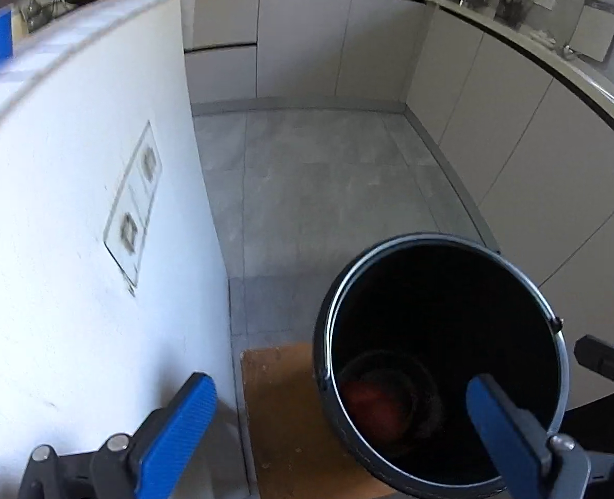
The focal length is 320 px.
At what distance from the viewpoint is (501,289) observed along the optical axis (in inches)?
11.12

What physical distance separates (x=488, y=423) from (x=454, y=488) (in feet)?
0.439

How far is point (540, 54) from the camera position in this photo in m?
0.656

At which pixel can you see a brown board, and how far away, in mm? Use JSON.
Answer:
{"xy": [286, 431], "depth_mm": 381}

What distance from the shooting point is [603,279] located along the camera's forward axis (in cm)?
56.8

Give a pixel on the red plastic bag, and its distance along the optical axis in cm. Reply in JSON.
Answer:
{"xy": [374, 413], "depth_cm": 35.8}

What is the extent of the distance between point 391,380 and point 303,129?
1.406 meters

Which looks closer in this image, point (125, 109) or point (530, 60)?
point (125, 109)

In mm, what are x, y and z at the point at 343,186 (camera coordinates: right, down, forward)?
(150, -265, 1304)

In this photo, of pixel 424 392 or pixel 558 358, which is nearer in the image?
pixel 558 358

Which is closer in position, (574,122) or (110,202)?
(110,202)

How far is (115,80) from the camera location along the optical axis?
20.3 centimetres

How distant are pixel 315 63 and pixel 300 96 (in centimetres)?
21.8

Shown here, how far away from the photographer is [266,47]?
4.391 ft

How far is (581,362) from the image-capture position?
11.5cm

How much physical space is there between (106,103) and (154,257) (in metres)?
0.190

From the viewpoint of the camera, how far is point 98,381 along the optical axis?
170mm

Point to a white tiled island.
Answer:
[39, 246]

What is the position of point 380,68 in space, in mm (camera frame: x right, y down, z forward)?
(367, -1000, 1482)

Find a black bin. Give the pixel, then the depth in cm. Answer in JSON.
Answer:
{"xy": [444, 246], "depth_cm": 28.7}

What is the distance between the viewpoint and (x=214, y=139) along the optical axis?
146.2cm
